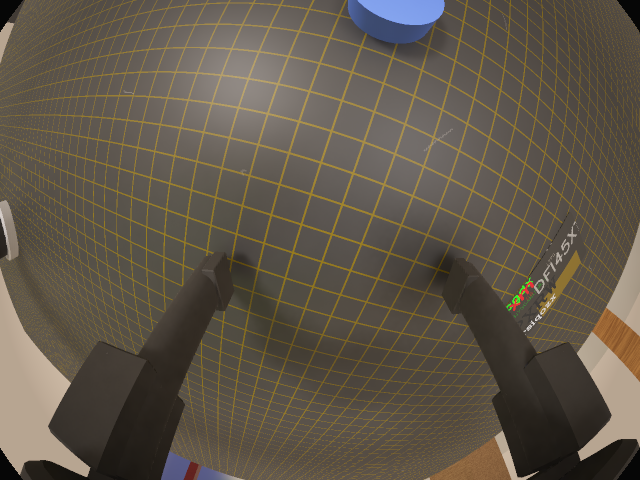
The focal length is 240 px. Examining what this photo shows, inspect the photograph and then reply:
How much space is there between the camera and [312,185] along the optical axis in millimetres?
102

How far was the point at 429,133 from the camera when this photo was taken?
0.298 feet

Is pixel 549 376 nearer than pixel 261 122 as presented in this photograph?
Yes

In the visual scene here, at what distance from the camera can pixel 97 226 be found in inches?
4.50

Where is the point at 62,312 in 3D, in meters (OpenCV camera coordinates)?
(-0.315, 0.089, 0.156)

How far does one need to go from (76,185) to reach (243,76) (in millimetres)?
149

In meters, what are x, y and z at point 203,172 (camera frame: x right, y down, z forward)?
(-0.056, -0.032, 0.101)

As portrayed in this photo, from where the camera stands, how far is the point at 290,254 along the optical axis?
0.370 feet

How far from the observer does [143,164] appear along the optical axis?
0.329 feet

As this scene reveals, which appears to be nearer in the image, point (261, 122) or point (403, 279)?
point (261, 122)

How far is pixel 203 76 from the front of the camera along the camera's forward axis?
0.09 metres

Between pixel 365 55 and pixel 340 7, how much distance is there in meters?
0.03

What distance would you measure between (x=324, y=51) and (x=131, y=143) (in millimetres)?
113

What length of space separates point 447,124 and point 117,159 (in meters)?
0.18

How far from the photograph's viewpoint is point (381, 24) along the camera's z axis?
0.07 metres

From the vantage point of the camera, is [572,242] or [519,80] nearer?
[519,80]

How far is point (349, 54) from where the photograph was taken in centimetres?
8.1
